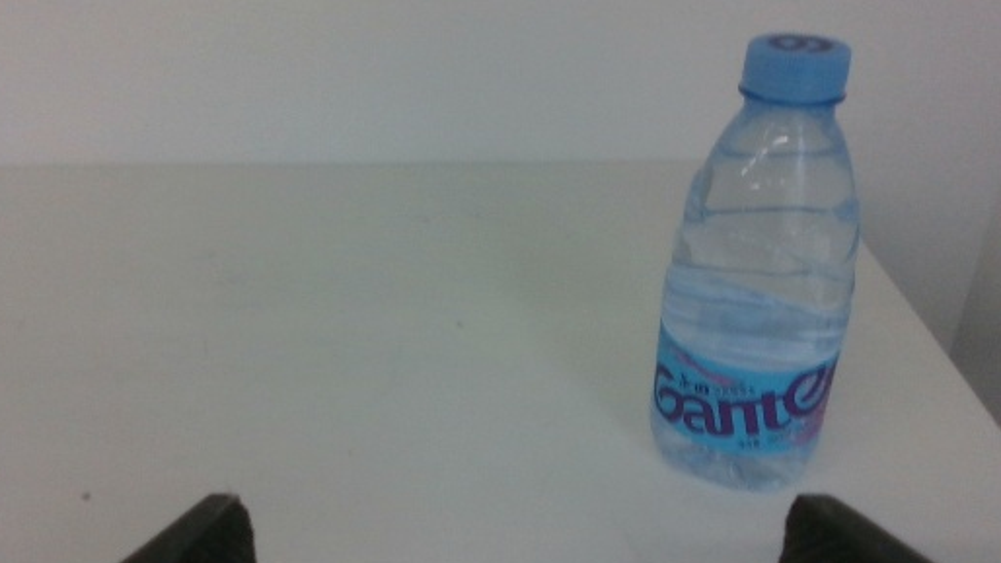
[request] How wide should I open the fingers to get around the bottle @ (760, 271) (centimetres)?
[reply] 6.0 cm.
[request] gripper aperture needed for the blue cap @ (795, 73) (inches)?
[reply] 1.1 in.
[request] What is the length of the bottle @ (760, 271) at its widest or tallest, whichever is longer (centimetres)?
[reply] 16.5 cm.
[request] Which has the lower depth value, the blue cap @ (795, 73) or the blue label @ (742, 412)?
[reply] The blue cap.
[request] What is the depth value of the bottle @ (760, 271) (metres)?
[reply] 0.293 m.
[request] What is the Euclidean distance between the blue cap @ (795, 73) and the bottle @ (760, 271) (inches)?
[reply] 2.6 in.
